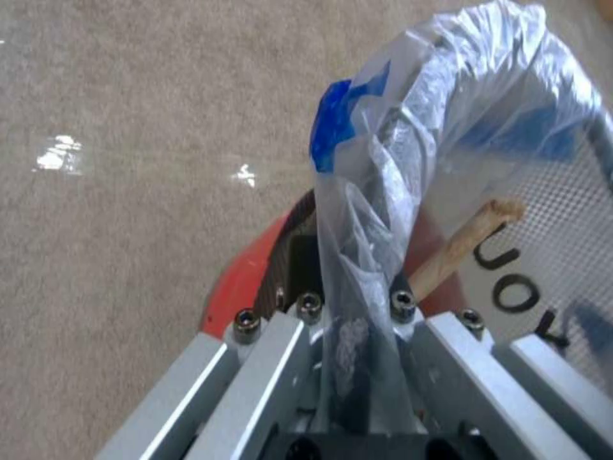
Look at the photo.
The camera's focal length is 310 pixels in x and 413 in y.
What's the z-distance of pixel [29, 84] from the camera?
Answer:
16.4 in
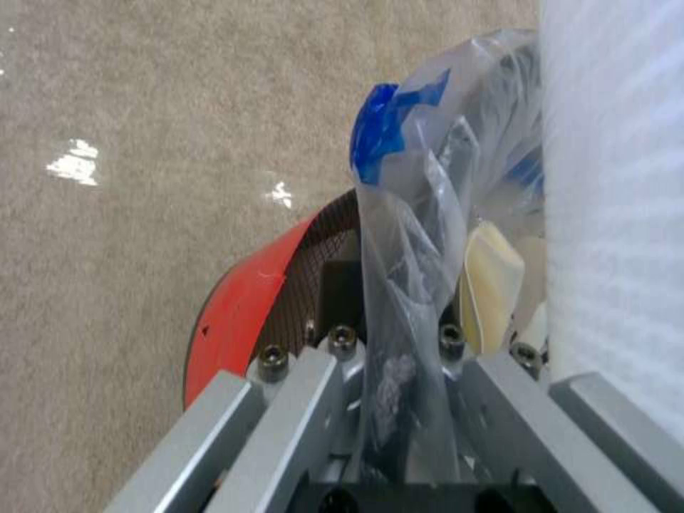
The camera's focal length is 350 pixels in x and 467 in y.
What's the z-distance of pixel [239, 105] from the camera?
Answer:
20.1 in
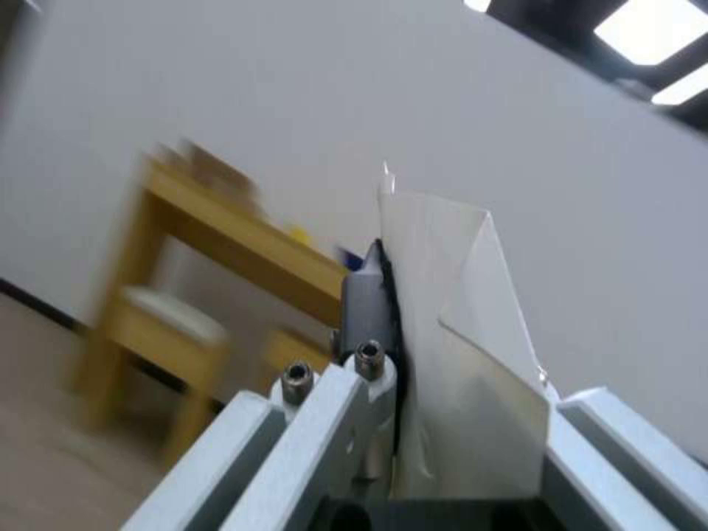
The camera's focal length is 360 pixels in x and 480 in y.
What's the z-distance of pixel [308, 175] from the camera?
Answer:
78.3 in
